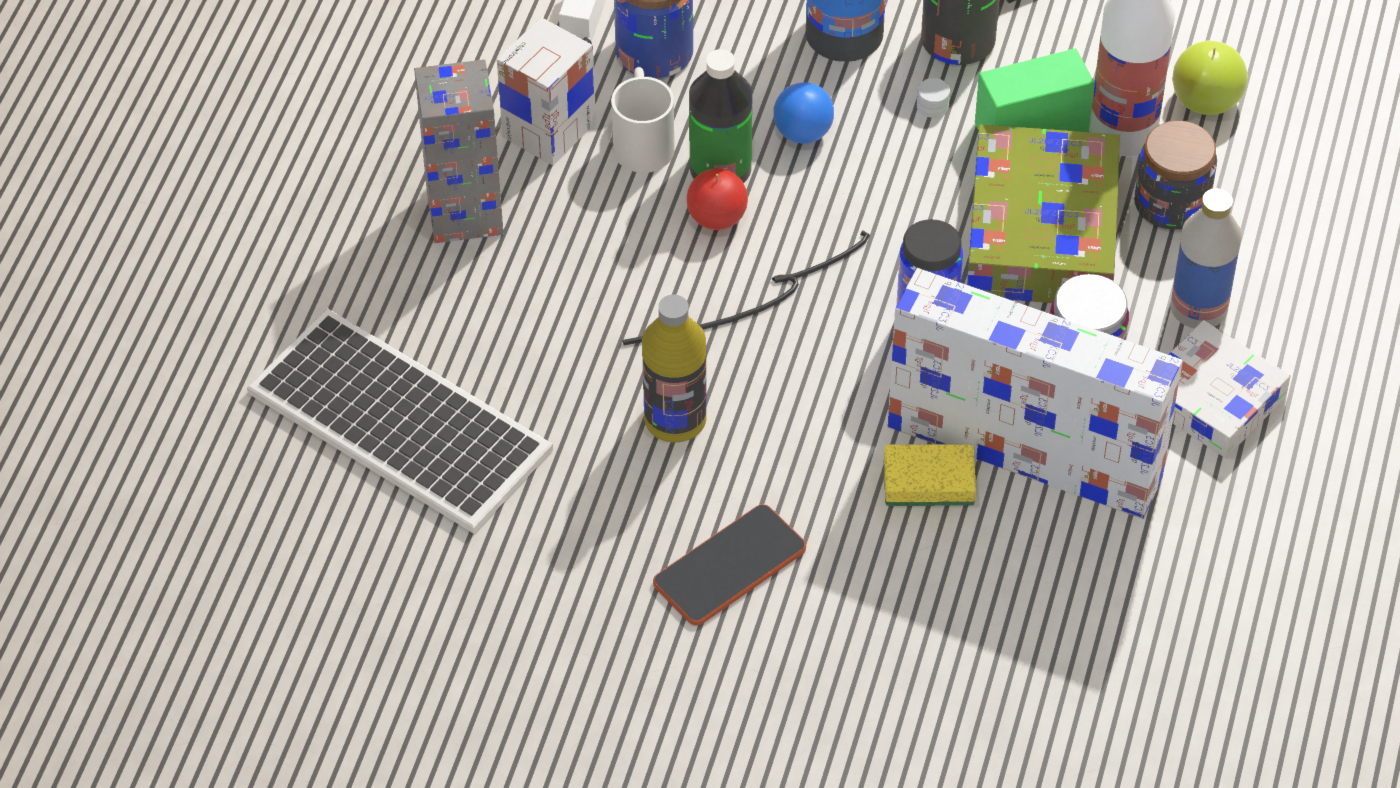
### From this vantage point, how far off is the spot at <314, 325>, in metres? Return JSON.
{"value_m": 3.70}

### Range to the block seen at <1037, 94>, in metres? Return JSON.
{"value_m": 3.79}

### Find the depth of the jar seen at <1174, 173>. Measure in metres. Return JSON.
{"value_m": 3.71}

### Guess how far the bottle seen at <674, 373> is from the lens. Measure in metres. Return JSON.
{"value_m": 3.53}

### Depth estimate for the box seen at <1223, 388>, please. Measure in metres. Return JSON.
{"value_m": 3.61}

### What distance separates the spot at <1100, 131> from the camera, in metres? Return JSON.
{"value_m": 3.84}

